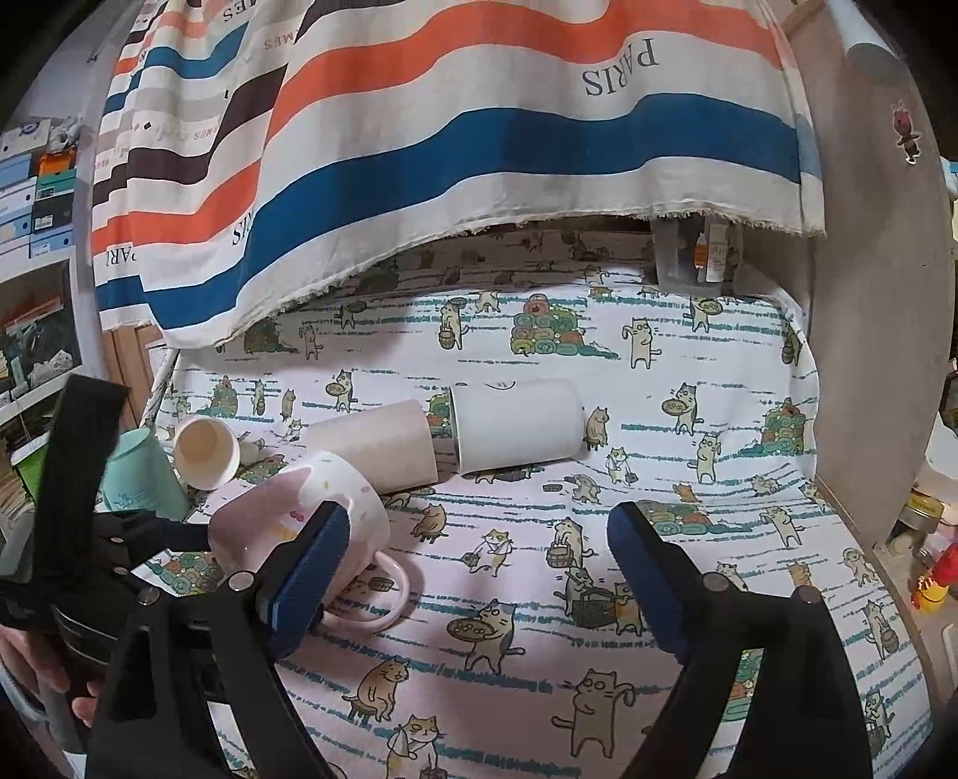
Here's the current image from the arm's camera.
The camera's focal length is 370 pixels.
Moving the white cylindrical mug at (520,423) horizontally to reach the striped cloth at (281,144): right or left?
A) left
B) right
=> A
Does the white cylindrical mug have a width below 5 centimetres?
A) No
B) Yes
=> A
Which direction in the image, down or up, should the striped cloth at (281,144) be moved toward the white cylindrical mug?
A) down
B) up
=> A
